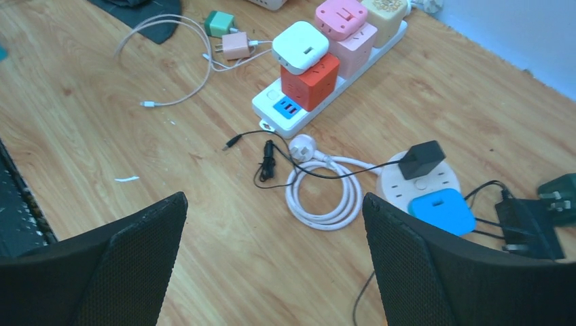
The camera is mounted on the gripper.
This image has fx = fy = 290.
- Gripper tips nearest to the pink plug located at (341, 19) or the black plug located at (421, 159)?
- The black plug is nearer.
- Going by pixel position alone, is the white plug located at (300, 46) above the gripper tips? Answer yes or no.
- Yes.
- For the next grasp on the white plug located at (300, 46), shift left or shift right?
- My answer: right.
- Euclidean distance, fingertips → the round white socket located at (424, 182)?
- Looks like 29.2 cm.
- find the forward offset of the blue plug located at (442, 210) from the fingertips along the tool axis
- 9.7 cm more.
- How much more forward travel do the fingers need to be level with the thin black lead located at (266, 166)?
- 17.6 cm ahead.
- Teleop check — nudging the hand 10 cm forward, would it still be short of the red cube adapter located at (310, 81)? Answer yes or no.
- yes
